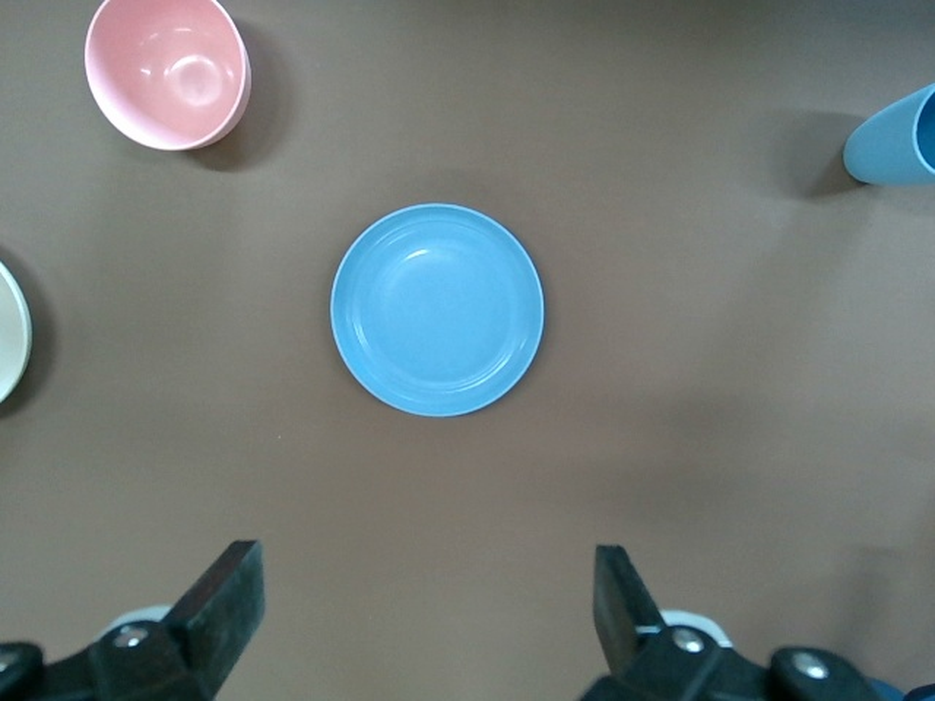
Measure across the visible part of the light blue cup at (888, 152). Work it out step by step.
Physical span ≈ 6.4 cm
Edge pixels: (888, 105), (888, 184)
Span in pixels = 184 - 105 = 79 px
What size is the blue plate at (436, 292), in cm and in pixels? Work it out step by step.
Physical span ≈ 20.1 cm
Edge pixels: (437, 205), (437, 415)
Span in pixels = 415 - 205 = 210 px
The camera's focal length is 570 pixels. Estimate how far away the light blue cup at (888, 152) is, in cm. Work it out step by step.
Depth = focal length · physical span / span in pixels = 570 · 6.4 / 79 = 46.2 cm
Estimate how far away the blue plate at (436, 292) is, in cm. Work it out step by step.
Depth = focal length · physical span / span in pixels = 570 · 20.1 / 210 = 54.6 cm
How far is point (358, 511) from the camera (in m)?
0.589
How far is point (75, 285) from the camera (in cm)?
55.6
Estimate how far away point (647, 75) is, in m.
0.514
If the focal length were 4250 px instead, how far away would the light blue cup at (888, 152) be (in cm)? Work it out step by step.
Depth = focal length · physical span / span in pixels = 4250 · 6.4 / 79 = 344.3 cm
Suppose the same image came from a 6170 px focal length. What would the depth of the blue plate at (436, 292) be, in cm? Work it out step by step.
Depth = focal length · physical span / span in pixels = 6170 · 20.1 / 210 = 590.6 cm
